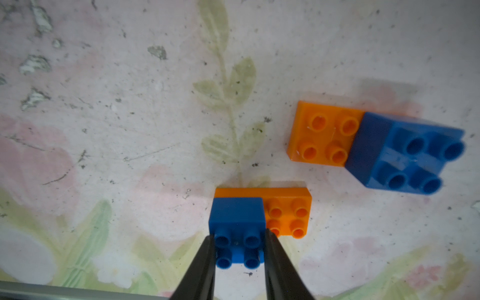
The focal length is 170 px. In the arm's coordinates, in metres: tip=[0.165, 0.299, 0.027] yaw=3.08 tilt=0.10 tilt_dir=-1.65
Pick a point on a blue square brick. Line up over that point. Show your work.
Blue square brick: at (237, 215)
Spot straight below the gripper: (238, 242)
Gap right in the image ≈ 0.000 m
Gap up in the image ≈ 0.015 m
Image right, in the arm's axes = (cos(yaw), sin(yaw)) = (cos(3.08), sin(3.08)) = (-0.998, 0.062)
Image up, in the arm's axes = (-sin(yaw), cos(yaw)) = (-0.062, -0.998)
Move = gap right × image right + gap up × image up = 0.000 × (-0.998, 0.062) + 0.015 × (-0.062, -0.998) = (-0.001, -0.015) m
Target = tip + move = (0.165, 0.299) + (-0.001, -0.015) = (0.164, 0.284) m
Length of the move = √((-0.001)² + (-0.015)²) = 0.015 m
Lined up before moving (within 0.02 m)? 0.015 < 0.02, so yes
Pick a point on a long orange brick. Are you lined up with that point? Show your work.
Long orange brick: at (286, 213)
Spot straight below the gripper: (238, 242)
Gap right in the image ≈ 0.032 m
Gap up in the image ≈ 0.004 m
Image right, in the arm's axes = (cos(yaw), sin(yaw)) = (cos(3.08), sin(3.08)) = (-0.998, 0.062)
Image up, in the arm's axes = (-sin(yaw), cos(yaw)) = (-0.062, -0.998)
Move = gap right × image right + gap up × image up = 0.032 × (-0.998, 0.062) + 0.004 × (-0.062, -0.998) = (-0.032, -0.002) m
Target = tip + move = (0.165, 0.299) + (-0.032, -0.002) = (0.133, 0.297) m
Length of the move = √((-0.032)² + (-0.002)²) = 0.032 m
Lined up (within 0.02 m)? 0.032 ≥ 0.02, so no
